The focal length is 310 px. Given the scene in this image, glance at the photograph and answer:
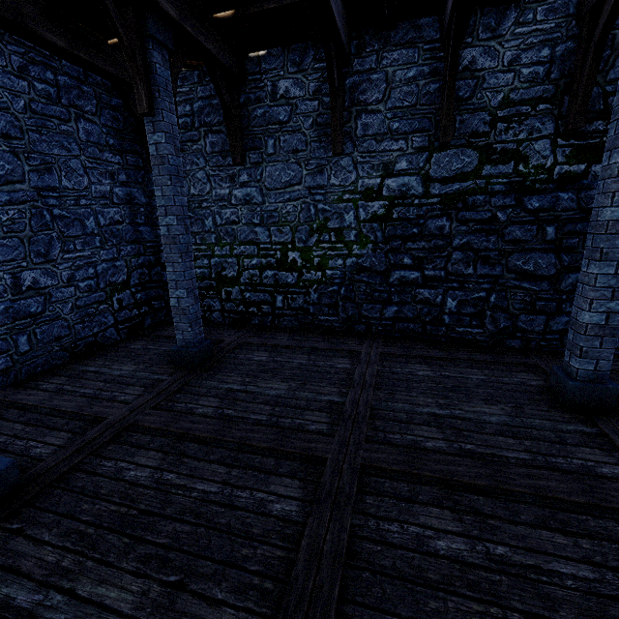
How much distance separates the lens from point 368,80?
19.7 ft

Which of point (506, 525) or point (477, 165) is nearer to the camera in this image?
point (506, 525)

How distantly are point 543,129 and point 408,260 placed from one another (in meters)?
3.15

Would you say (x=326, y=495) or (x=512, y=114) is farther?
(x=512, y=114)

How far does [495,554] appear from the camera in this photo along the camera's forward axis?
2.32 metres

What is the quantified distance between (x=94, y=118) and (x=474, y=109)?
25.0 ft

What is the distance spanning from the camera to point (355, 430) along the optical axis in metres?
3.73

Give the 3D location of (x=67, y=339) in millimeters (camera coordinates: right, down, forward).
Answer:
(-4825, 607, 6164)

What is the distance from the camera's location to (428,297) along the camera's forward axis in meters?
6.45

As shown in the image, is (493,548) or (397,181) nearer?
(493,548)

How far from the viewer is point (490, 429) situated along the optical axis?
12.2 feet

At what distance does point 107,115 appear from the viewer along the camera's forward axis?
22.4ft

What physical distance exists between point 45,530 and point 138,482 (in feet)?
2.39

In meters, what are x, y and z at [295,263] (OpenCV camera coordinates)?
(-0.33, -1.09, 7.37)

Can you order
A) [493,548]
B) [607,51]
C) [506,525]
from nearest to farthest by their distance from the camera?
[493,548] → [506,525] → [607,51]

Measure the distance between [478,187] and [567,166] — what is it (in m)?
1.42

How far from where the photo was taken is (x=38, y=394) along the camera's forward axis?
4.84 meters

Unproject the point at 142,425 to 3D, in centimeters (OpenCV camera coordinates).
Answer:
(-216, 150, 400)

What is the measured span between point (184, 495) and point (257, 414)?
4.53ft

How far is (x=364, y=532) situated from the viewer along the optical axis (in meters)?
2.53

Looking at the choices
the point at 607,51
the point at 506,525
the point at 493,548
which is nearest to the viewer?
the point at 493,548

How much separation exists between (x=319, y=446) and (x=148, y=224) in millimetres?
7115

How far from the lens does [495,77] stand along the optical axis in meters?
5.47
